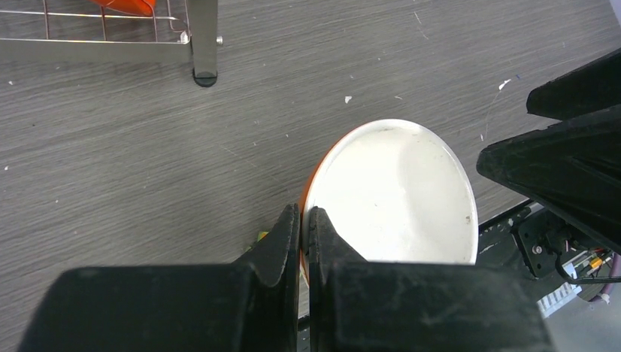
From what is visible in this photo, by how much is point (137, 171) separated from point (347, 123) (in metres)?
0.214

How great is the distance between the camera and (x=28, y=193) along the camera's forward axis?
0.261 metres

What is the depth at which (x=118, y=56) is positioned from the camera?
24.4cm

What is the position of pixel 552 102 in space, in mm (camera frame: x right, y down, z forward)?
(133, -40, 179)

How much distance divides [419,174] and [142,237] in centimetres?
23.5

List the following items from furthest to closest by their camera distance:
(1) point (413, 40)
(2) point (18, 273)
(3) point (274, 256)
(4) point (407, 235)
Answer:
1. (1) point (413, 40)
2. (2) point (18, 273)
3. (4) point (407, 235)
4. (3) point (274, 256)

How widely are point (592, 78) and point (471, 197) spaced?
0.082 meters

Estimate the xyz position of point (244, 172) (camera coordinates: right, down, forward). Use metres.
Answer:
(-0.064, -0.003, 0.316)

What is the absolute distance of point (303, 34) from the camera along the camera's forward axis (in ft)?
1.167

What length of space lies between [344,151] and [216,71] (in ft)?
0.647

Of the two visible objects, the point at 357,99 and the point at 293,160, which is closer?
the point at 293,160

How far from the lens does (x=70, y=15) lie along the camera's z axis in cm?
27.7

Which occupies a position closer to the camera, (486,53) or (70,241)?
(70,241)

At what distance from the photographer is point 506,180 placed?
0.145 metres

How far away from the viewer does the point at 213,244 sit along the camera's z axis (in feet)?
0.977

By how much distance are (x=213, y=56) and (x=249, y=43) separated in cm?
7.4

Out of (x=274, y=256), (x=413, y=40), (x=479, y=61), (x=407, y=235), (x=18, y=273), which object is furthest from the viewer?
(x=479, y=61)

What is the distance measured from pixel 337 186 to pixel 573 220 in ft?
0.337

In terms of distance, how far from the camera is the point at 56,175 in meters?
0.269

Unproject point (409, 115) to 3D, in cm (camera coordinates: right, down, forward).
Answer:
(11.6, -7.1, 38.2)

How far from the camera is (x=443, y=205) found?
200mm

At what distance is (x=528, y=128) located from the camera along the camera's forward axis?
0.435 metres
